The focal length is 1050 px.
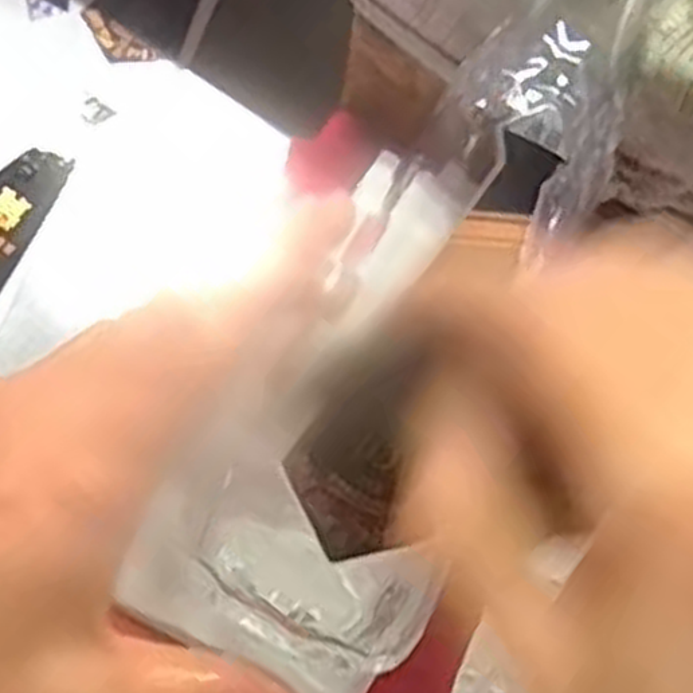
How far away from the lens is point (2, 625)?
23.3cm

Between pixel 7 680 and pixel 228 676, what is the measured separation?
0.162 feet

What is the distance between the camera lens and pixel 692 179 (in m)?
0.267

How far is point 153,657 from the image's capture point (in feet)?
0.801

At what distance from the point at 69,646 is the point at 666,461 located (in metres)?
0.146

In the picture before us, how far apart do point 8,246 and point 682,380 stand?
0.891 feet

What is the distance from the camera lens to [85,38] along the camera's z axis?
1.271ft

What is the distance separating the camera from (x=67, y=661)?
0.780 feet

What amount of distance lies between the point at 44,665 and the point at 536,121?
0.163 meters

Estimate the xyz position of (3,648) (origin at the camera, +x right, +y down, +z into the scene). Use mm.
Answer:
(-75, 66, 234)

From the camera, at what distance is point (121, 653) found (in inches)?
9.51

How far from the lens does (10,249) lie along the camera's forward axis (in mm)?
366

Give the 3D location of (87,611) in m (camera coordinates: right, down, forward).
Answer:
(-0.058, 0.059, 0.238)

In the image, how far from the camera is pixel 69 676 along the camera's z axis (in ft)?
0.781

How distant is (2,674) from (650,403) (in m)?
0.157

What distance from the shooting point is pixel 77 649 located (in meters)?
0.238

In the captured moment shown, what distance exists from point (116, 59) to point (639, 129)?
0.211m

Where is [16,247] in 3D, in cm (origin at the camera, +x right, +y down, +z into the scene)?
(-11.5, -3.5, 36.5)
